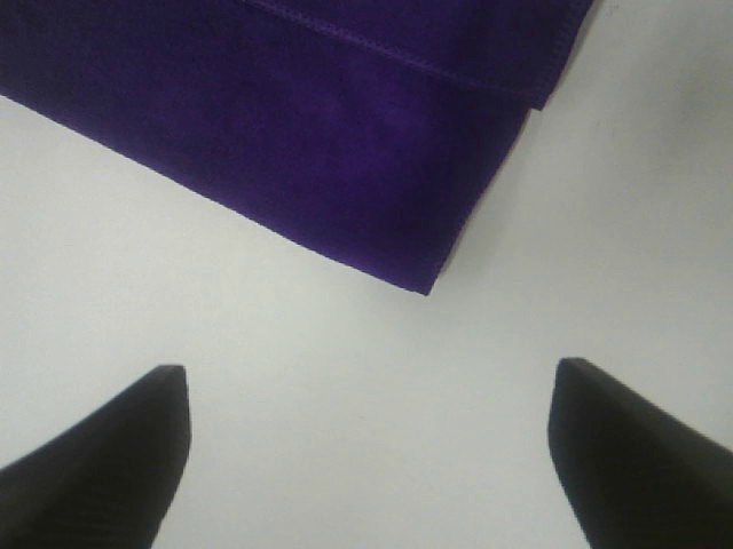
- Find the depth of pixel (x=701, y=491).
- It's roughly 7.2 cm from the lens.
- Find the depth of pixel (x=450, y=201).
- It's roughly 21.7 cm from the lens.
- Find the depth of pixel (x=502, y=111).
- It's roughly 20.7 cm from the lens.
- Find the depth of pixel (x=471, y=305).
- It's roughly 22.7 cm from the lens.
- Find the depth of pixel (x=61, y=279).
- It's roughly 24.9 cm from the lens.
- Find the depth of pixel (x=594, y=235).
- It's roughly 21.4 cm from the lens.
